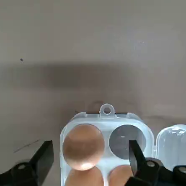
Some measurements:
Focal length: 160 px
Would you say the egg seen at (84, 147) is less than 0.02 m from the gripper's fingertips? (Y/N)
Y
